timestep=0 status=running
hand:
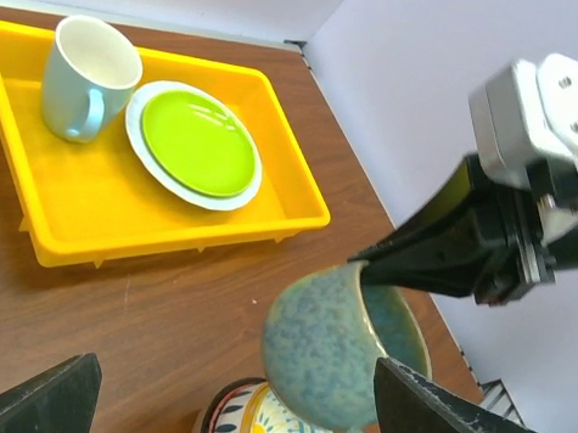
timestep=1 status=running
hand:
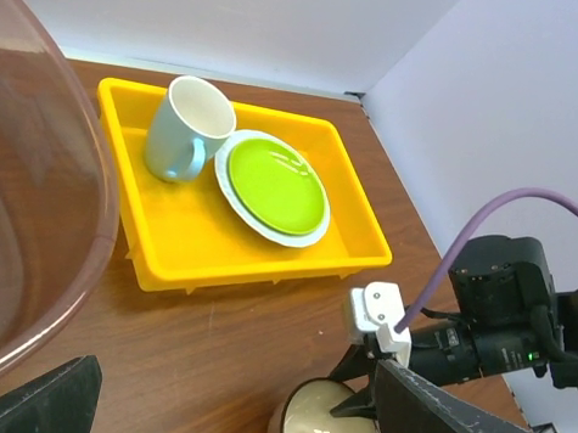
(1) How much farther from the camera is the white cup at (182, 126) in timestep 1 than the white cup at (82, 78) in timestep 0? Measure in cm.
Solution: 7.0cm.
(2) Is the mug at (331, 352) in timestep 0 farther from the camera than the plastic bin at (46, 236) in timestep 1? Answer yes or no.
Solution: No.
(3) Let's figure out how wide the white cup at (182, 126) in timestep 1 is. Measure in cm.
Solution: About 7.7cm.
